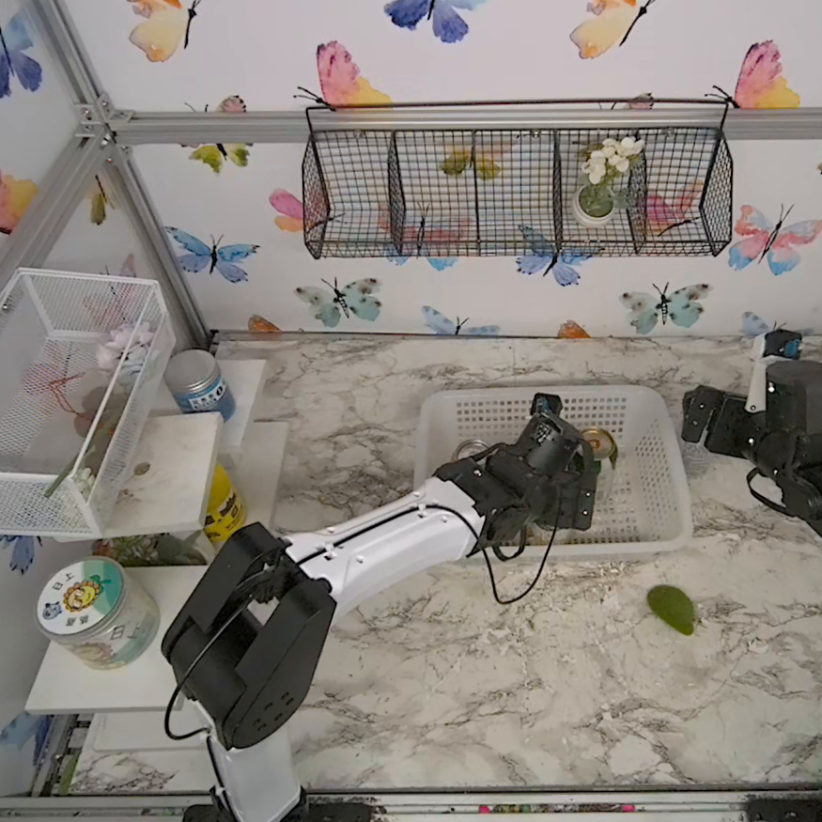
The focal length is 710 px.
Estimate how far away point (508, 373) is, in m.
1.183
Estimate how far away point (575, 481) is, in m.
0.800
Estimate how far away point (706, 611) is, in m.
0.924
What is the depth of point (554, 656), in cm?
88.3
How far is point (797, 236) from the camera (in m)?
1.109
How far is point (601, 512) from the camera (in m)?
1.009
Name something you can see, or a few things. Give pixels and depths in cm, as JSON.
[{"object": "green leaf", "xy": [675, 610], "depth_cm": 91.1}]
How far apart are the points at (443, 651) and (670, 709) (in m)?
0.282
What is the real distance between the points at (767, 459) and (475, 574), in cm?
42.6
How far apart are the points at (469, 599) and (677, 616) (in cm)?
26.8
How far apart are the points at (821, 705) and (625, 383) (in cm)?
54.2
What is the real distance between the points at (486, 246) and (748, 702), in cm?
67.0
